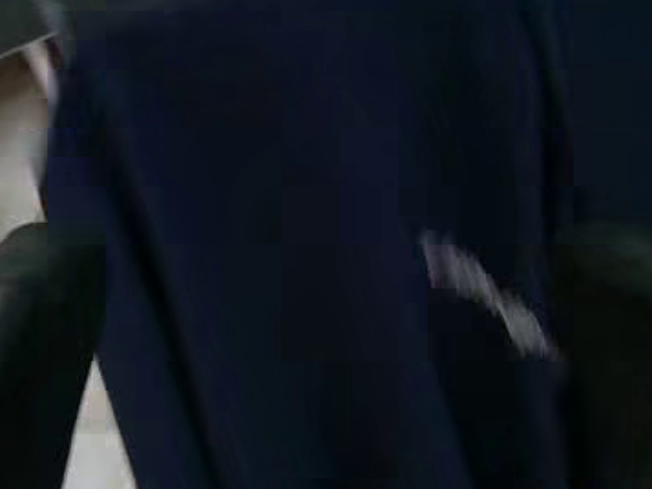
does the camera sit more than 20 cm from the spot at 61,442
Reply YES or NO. NO
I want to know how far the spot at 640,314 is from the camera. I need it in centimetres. 8.1 cm
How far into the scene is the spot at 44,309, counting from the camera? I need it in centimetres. 7.5 cm
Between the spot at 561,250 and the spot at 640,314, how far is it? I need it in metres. 0.021 m
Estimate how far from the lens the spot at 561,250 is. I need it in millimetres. 101 mm
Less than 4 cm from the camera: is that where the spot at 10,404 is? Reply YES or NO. NO
